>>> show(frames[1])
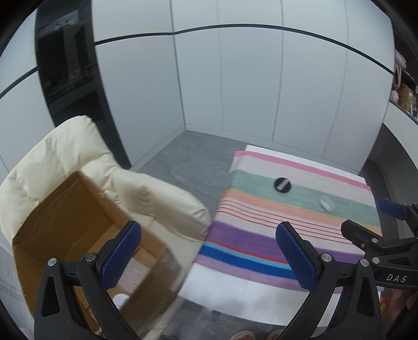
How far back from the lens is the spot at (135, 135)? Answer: 110.4 cm
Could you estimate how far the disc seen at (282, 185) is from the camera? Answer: 42.7 cm
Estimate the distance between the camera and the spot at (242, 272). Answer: 28.2 cm
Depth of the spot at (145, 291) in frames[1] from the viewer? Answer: 14.4 cm
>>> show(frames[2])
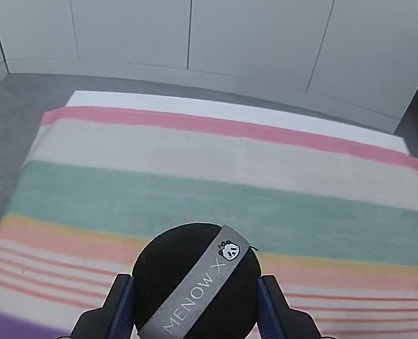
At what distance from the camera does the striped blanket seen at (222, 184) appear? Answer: 37.1 cm
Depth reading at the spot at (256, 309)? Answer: 11.1 cm
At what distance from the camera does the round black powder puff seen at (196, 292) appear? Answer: 11.1 cm
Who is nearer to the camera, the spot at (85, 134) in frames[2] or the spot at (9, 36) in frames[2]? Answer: the spot at (85, 134) in frames[2]
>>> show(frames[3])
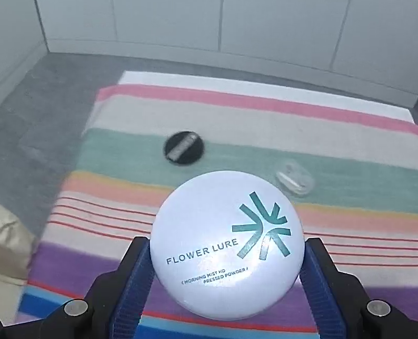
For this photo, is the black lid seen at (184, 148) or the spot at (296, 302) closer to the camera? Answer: the spot at (296, 302)
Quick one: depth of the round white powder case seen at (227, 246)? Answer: 10.9 cm
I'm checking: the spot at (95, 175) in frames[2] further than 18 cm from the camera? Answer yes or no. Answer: yes
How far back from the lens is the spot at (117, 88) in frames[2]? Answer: 125.9 cm
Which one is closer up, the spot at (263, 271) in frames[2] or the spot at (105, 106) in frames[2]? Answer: the spot at (263, 271) in frames[2]
